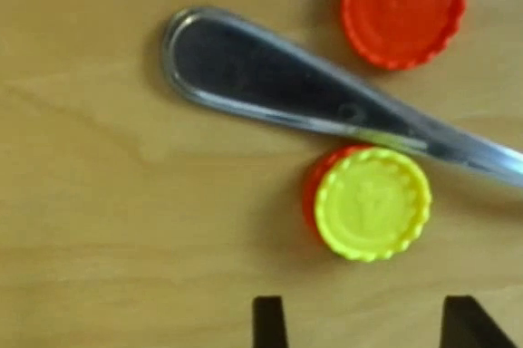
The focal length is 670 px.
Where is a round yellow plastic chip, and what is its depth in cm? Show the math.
Pixel: (374, 198)
Opposite edges: (320, 232), (425, 177)
Span in the image = √((425 - 320)² + (232 - 177)²) = 119 px
Physical span ≈ 3.2 cm
Depth = focal length · physical span / span in the image = 670 · 3.2 / 119 = 18.0 cm
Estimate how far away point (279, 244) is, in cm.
19.7
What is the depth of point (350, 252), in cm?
18.8
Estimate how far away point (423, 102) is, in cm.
18.3
